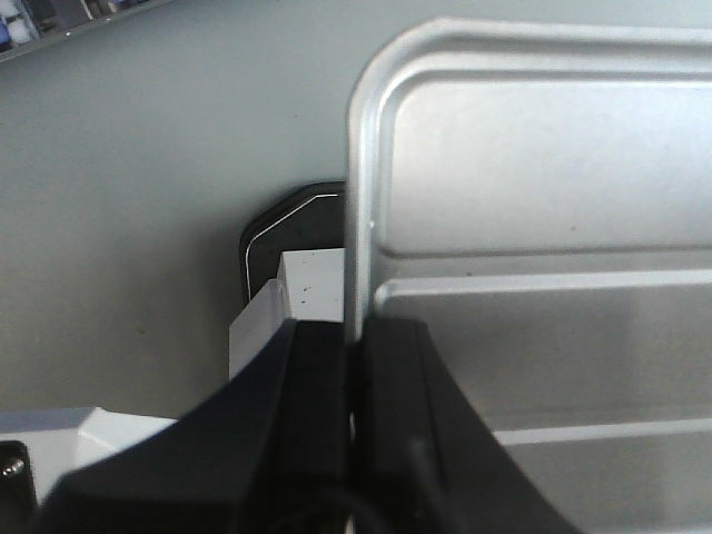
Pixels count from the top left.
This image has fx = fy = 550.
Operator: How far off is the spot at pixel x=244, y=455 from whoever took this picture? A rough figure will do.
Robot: 7 cm
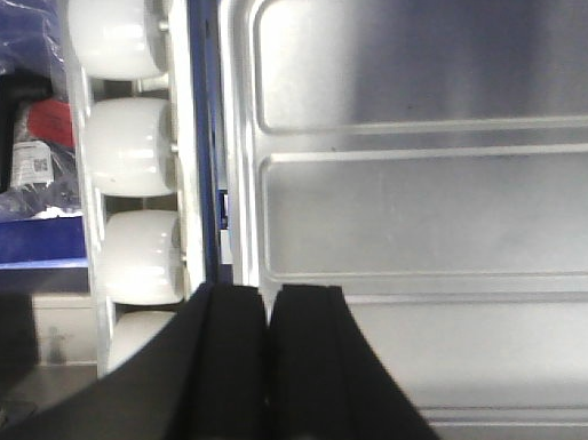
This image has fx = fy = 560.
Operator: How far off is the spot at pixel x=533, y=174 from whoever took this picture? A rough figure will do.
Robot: 16 cm
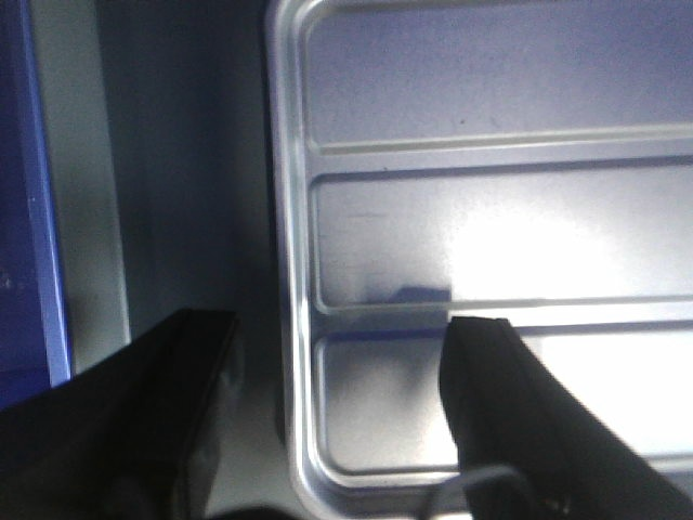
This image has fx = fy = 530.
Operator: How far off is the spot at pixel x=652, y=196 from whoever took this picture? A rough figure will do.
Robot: 12 cm
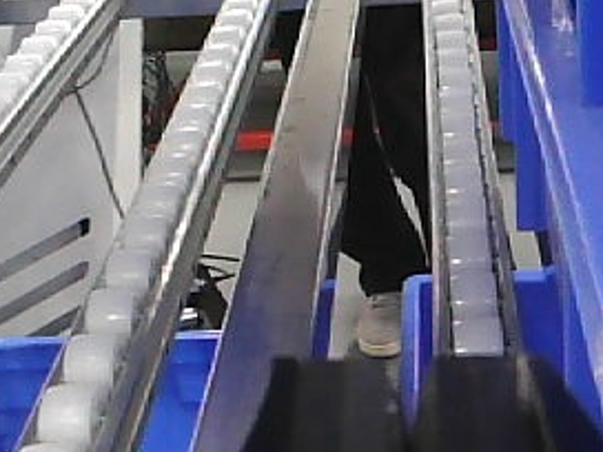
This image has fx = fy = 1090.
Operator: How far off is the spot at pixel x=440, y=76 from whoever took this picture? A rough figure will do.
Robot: 74 cm
